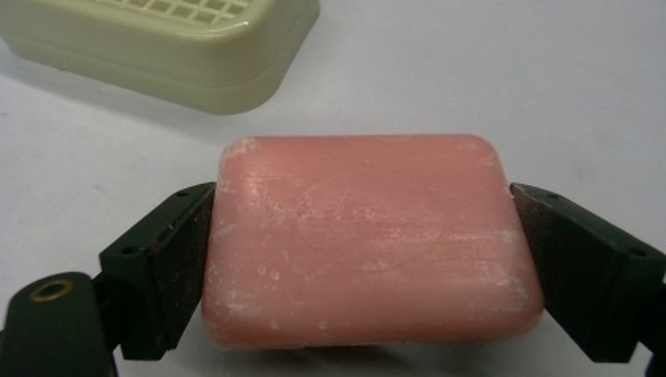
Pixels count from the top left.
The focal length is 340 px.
Estimate how far from the lens the point at (x=237, y=347) is. No need to be exact. Use a full sentence.
The point at (x=237, y=347) is at a depth of 0.07 metres.
Give me the depth of the point at (x=80, y=36). No need to be exact. Use a full sentence.
In camera coordinates, the point at (x=80, y=36) has a depth of 0.12 metres.
Need depth of the point at (x=426, y=19) from the camera. No need to be exact. Use a full sentence.
In this image, the depth of the point at (x=426, y=19) is roughly 0.16 metres.
Need depth of the point at (x=322, y=143) from the camera. No need to be exact. Use a full sentence.
The scene depth at the point at (x=322, y=143) is 0.08 metres.
